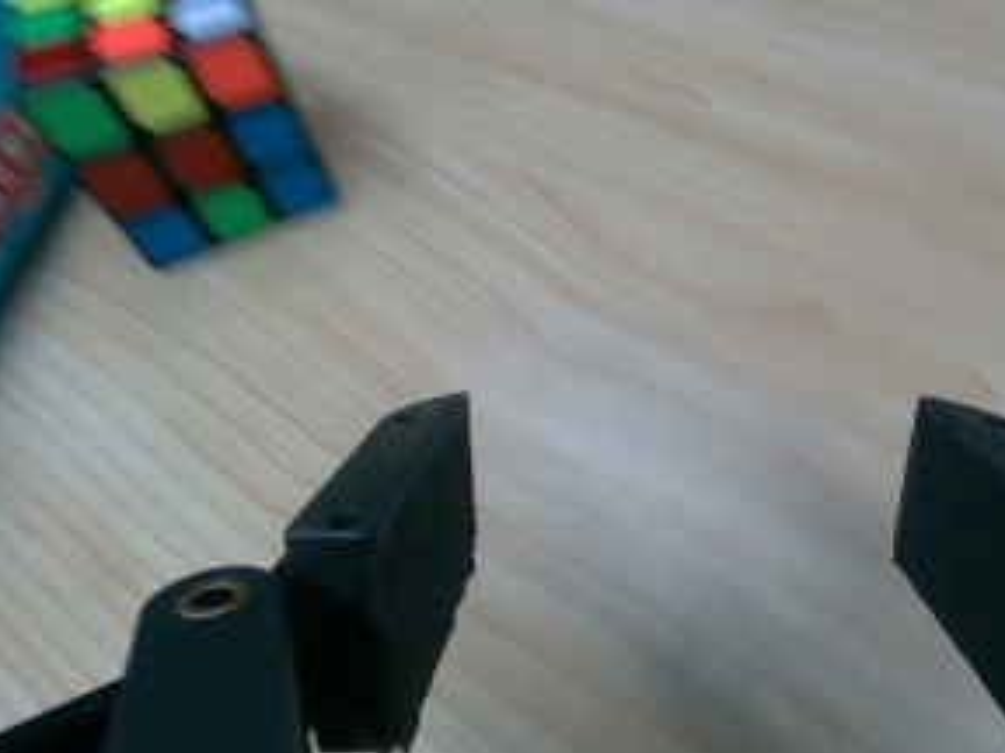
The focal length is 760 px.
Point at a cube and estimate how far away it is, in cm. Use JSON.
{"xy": [165, 120], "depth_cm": 18.4}
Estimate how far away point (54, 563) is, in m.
0.165
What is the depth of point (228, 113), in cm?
18.9
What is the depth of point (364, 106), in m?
0.250
